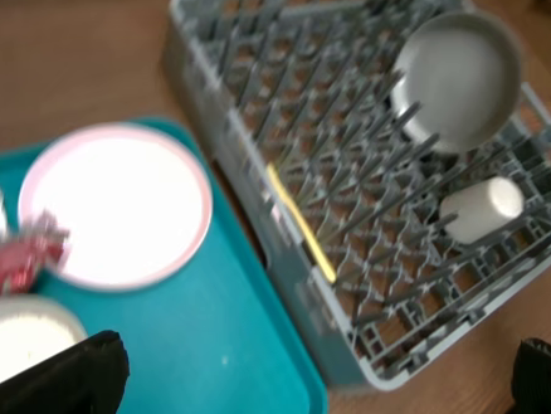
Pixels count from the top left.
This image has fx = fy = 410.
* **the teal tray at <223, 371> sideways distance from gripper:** left by 4.0 inches
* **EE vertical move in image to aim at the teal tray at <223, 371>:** down
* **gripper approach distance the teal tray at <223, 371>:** 9.2 inches
